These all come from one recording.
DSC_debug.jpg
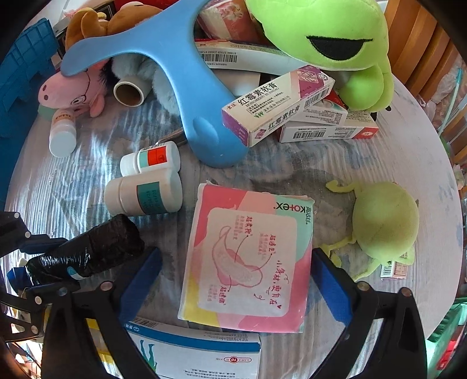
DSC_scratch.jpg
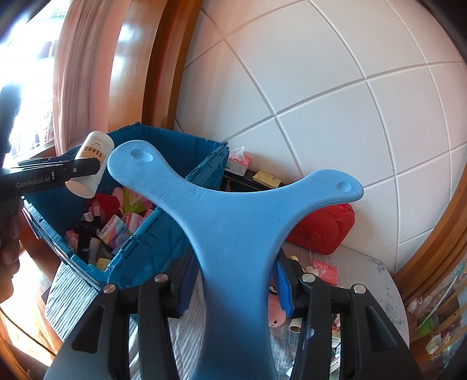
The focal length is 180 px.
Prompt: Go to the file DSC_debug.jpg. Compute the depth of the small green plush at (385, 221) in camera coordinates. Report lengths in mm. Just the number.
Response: 94

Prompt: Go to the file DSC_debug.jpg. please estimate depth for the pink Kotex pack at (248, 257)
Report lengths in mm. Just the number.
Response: 86

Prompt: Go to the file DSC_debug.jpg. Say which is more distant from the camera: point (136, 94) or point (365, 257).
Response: point (136, 94)

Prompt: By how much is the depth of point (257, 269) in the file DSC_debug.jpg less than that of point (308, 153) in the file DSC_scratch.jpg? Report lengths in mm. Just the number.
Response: 580

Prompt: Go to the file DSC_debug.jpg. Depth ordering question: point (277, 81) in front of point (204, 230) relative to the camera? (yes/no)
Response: no

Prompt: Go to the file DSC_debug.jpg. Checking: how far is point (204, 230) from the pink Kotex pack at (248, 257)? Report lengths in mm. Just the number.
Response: 26

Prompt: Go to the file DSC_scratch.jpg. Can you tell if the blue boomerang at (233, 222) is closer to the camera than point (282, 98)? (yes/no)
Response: yes

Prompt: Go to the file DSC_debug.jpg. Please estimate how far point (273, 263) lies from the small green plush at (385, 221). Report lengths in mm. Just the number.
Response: 92

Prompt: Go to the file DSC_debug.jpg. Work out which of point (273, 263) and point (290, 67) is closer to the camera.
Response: point (273, 263)

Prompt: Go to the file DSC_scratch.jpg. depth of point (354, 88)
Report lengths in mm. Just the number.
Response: 468

